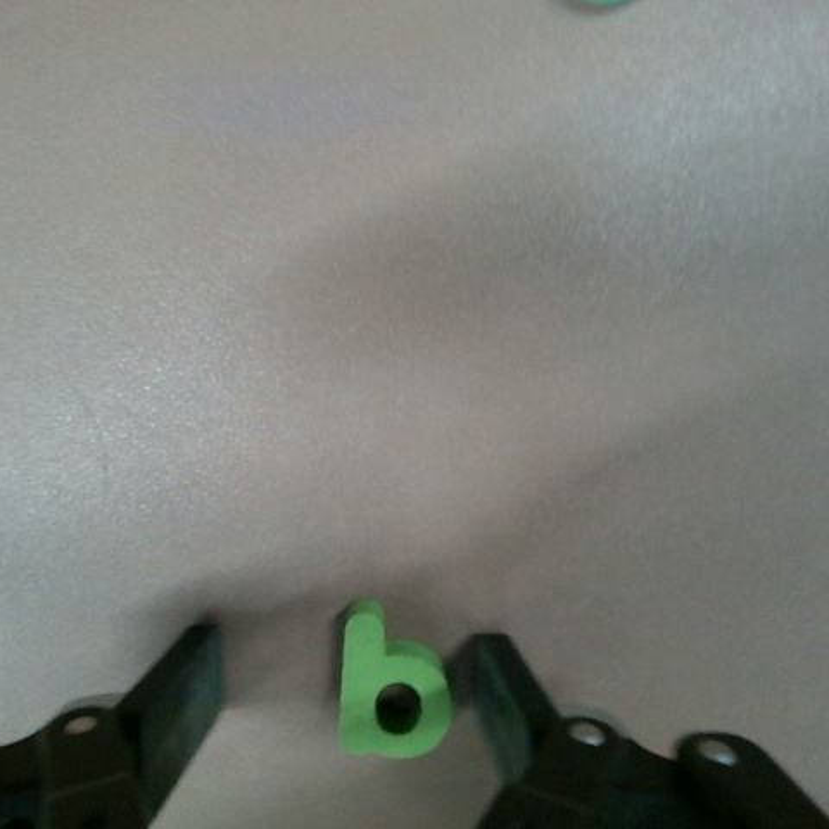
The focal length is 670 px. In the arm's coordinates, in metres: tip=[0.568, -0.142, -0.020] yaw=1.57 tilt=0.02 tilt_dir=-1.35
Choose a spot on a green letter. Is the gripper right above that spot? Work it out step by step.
Green letter: pixel (396, 703)
Where the gripper would land: (350, 674)
Gap right in the picture ≈ 0.012 m
Gap up in the picture ≈ 0.001 m
Picture right, in the arm's axes = (cos(yaw), sin(yaw)) = (cos(1.57), sin(1.57)) = (0.001, 1.000)
Picture up, in the arm's axes = (-sin(yaw), cos(yaw)) = (-1.000, 0.001)
Move = gap right × picture right + gap up × picture up = 0.012 × (0.001, 1.000) + 0.001 × (-1.000, 0.001) = (-0.001, 0.012) m
Target = tip + move = (0.568, -0.142) + (-0.001, 0.012) = (0.567, -0.130) m
Length of the move = √((-0.001)² + 0.012²) = 0.012 m
Lined up (within 0.02 m)? 0.012 < 0.02, so yes
